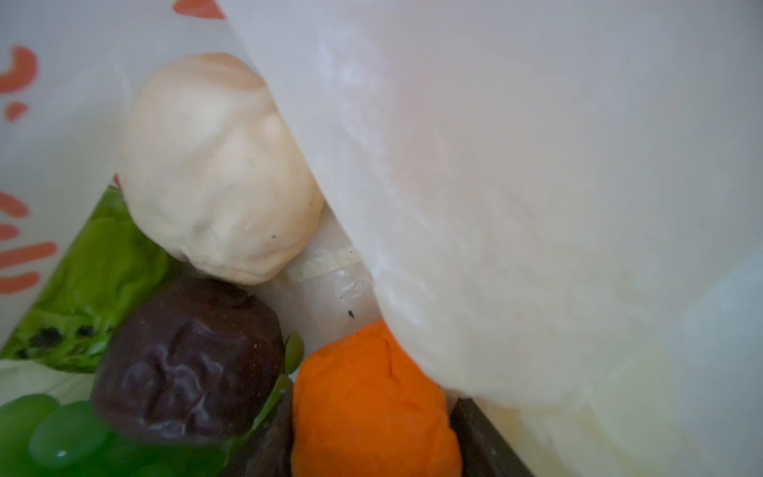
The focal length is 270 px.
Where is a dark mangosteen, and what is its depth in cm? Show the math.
Pixel: (190, 363)
Opposite edges: (119, 325), (261, 408)
Size in the image = √((261 − 119)² + (408 − 325)²) = 164 px
Physical size ≈ 5.3 cm
Depth = focal length × physical size / size in the image = 270 × 5.3 / 164 = 8.7 cm
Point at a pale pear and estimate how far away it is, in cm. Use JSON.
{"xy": [215, 173], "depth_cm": 7.6}
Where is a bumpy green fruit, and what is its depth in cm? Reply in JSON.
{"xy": [70, 434], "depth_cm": 8.7}
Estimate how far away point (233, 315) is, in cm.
9.2
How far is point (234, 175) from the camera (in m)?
0.08
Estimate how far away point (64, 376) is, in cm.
9.4
